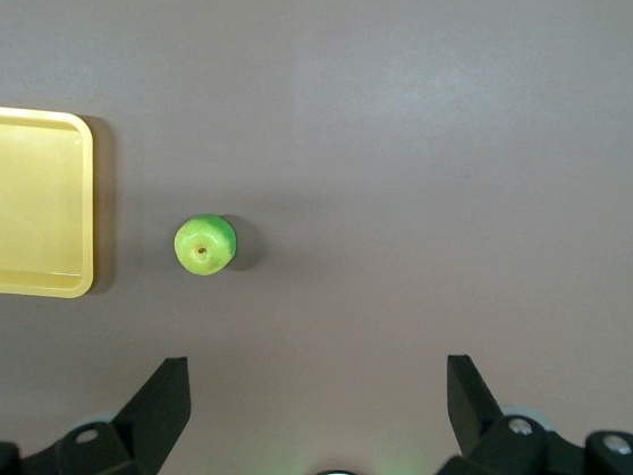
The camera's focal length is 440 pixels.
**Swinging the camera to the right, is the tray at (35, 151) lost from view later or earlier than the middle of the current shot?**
Earlier.

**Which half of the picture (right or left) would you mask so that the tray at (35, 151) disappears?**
Left.

